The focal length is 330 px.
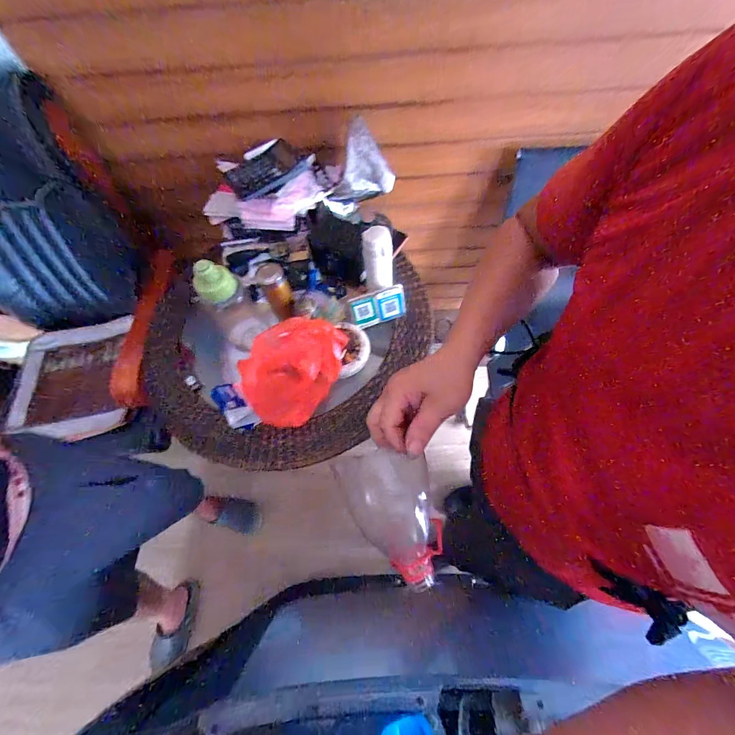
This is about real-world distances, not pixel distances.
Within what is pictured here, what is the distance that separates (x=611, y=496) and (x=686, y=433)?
0.409 ft

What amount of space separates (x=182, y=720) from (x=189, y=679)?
0.050 metres

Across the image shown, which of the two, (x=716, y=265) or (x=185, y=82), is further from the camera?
(x=185, y=82)

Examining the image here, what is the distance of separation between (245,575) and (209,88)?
5.288ft

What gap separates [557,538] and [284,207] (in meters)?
0.949

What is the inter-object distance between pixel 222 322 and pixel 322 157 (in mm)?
570

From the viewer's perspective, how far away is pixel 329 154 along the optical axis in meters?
1.001

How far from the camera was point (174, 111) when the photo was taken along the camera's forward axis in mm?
837

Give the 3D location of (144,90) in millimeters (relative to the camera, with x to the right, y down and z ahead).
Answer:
(-504, -626, 754)

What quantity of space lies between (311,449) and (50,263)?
1060mm

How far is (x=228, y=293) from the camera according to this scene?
0.706 metres

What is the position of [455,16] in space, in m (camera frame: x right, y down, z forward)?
(0.185, -0.739, 0.701)

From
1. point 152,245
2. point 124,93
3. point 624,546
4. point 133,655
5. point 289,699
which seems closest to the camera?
point 624,546

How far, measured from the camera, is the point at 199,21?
0.594 meters

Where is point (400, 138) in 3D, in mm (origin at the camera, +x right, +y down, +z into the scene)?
(97, -669, 973)

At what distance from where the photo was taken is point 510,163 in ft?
3.562

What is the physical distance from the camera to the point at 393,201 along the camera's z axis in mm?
1098

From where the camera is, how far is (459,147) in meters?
0.990

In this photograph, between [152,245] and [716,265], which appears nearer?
[716,265]

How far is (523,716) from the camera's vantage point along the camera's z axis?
1.662 feet

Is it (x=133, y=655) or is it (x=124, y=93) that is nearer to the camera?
(x=124, y=93)

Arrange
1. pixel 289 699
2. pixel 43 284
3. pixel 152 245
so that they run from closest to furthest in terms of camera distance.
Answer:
pixel 289 699, pixel 152 245, pixel 43 284

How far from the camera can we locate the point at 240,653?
59.7 cm
